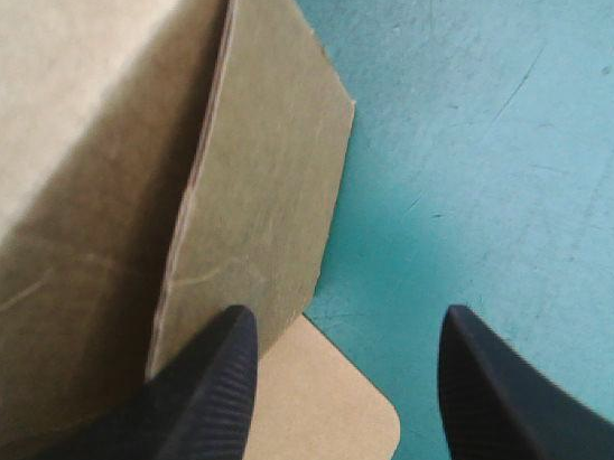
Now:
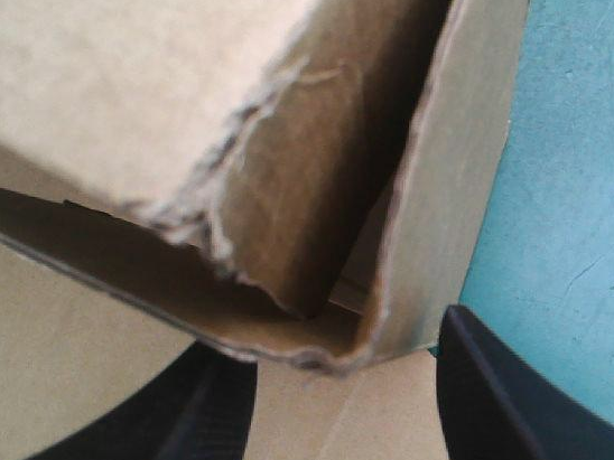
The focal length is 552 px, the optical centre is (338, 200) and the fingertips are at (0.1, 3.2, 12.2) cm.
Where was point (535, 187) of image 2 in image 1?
[372, 134]
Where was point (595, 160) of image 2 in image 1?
[420, 108]
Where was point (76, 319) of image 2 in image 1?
out of view
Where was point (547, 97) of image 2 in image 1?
[378, 52]
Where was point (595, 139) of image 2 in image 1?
[419, 89]
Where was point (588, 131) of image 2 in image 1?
[414, 82]
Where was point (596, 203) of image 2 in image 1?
[421, 145]
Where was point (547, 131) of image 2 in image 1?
[380, 83]
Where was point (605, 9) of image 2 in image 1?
out of view
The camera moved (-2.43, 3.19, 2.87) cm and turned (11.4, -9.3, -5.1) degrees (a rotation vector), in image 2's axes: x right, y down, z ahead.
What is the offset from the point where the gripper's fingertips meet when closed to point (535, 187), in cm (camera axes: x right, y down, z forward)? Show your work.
Same point in image 1: (372, 134)
Lens distortion: small
Without the rotation = (372, 134) rotated by (-11.4, 9.3, 5.1) degrees = (465, 252)
Parallax in x = 465 - 535 = -70 px
Pixels from centre = 465 - 338 = 127 px
Depth = (focal length * move right - pixels from centre * move ahead) / parallax = (552 * (-2.43) - 127 * 2.87) / (-70) = (-1341.36 - 364.49) / (-70) = -1705.85 / (-70) = 24.4 cm
Right of the camera = (x - centre x) * depth / focal length = (535 - 338) * 24.4 / 552 = 8.7 cm
Down from the camera = (y - centre y) * depth / focal length = (187 - 200) * 24.4 / 552 = -0.6 cm
Offset = (right, down, depth) - fingertips = (8.7, -0.6, 24.4) - (0.1, 3.2, 12.2) = (8.6, -3.8, 12.2) cm
Would closing now pinch that exact spot? no
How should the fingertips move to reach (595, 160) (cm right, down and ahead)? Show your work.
Same point in image 1: (420, 108)
Lens distortion: small
Without the rotation = (420, 108) rotated by (-11.4, 9.3, 5.1) degrees = (517, 229)
Parallax in x = 517 - 595 = -78 px
Pixels from centre = 517 - 338 = 179 px
Depth = (focal length * move right - pixels from centre * move ahead) / parallax = (552 * (-2.43) - 179 * 2.87) / (-78) = (-1341.36 - 513.73) / (-78) = -1855.09 / (-78) = 23.8 cm
Right of the camera = (x - centre x) * depth / focal length = (595 - 338) * 23.8 / 552 = 11.1 cm
Down from the camera = (y - centre y) * depth / focal length = (160 - 200) * 23.8 / 552 = -1.7 cm
Offset = (right, down, depth) - fingertips = (11.1, -1.7, 23.8) - (0.1, 3.2, 12.2) = (11.0, -4.9, 11.6) cm
Would closing now pinch that exact spot? no
